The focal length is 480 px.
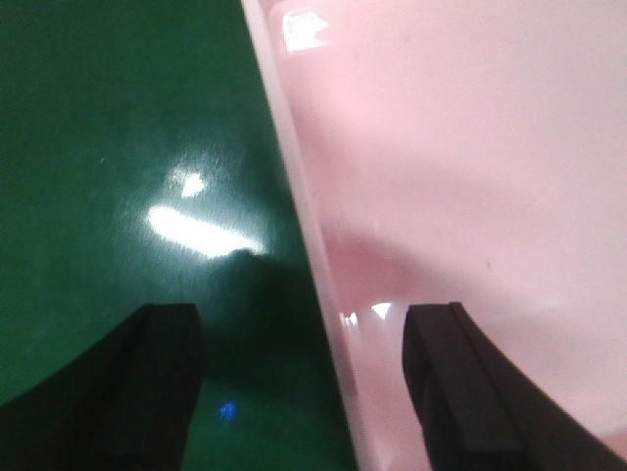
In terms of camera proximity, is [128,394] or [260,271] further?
[260,271]

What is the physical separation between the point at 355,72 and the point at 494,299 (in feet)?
0.40

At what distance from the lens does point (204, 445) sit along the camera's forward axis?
0.709ft

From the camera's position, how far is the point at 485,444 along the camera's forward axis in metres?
0.07

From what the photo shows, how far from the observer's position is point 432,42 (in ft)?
0.75

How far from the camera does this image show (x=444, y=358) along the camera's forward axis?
0.09 metres

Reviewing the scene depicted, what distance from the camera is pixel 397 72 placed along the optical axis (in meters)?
0.23

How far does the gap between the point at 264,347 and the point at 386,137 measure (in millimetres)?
112

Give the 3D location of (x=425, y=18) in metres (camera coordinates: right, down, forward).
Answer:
(0.058, -0.092, 0.228)

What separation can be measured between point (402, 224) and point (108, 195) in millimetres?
134

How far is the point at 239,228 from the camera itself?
22.1cm

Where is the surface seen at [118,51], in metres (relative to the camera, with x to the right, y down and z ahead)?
(-0.083, -0.074, 0.221)

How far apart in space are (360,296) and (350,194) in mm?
47

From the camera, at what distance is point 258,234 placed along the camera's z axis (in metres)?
0.22

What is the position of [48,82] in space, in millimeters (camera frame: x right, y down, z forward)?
(-114, -59, 220)

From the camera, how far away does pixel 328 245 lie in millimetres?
223

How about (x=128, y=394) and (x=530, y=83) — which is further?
(x=530, y=83)

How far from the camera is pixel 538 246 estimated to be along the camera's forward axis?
22.6 cm

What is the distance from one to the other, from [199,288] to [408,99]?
130mm

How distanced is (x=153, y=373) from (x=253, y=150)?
0.483ft

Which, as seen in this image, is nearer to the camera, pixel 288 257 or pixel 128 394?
pixel 128 394
